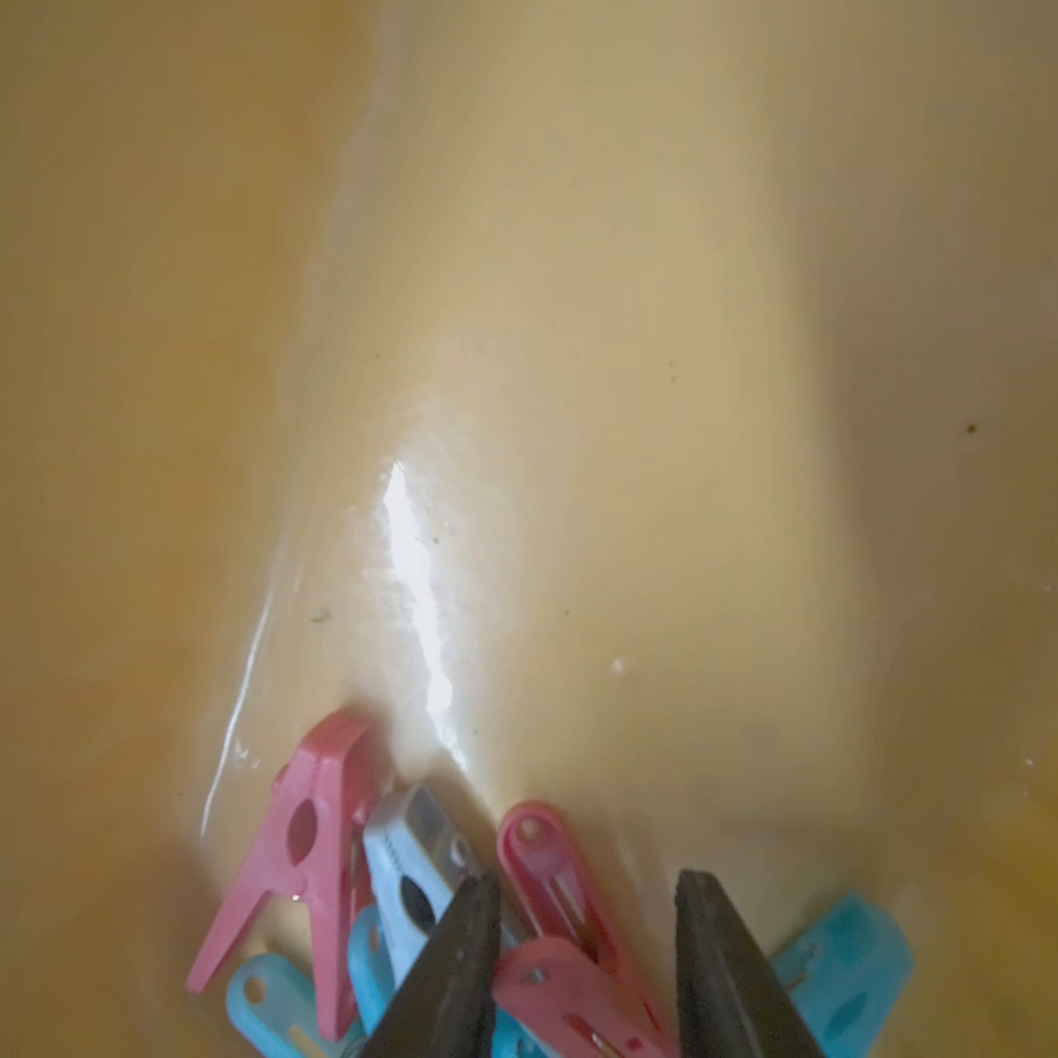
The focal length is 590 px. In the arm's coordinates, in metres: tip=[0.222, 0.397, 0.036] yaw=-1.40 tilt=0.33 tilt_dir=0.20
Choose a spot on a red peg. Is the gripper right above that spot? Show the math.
Red peg: pixel (573, 993)
Where the gripper would land: (591, 851)
Gap right in the image ~ -0.002 m
Gap up in the image ~ -0.014 m
Image right, in the arm's axes = (cos(yaw), sin(yaw)) = (cos(-1.40), sin(-1.40)) = (0.170, -0.985)
Image up, in the arm's axes = (-sin(yaw), cos(yaw)) = (0.985, 0.170)
Move = gap right * image right + gap up * image up = -0.002 * (0.170, -0.985) + (-0.014) * (0.985, 0.170) = (-0.014, 0.000) m
Goal = tip + move = (0.222, 0.397) + (-0.014, 0.000) = (0.208, 0.397) m
Distance to move = sqrt((-0.014)**2 + 0.000**2) = 0.014 m
Lined up (within 0.02 m)? 0.014 < 0.02, so yes
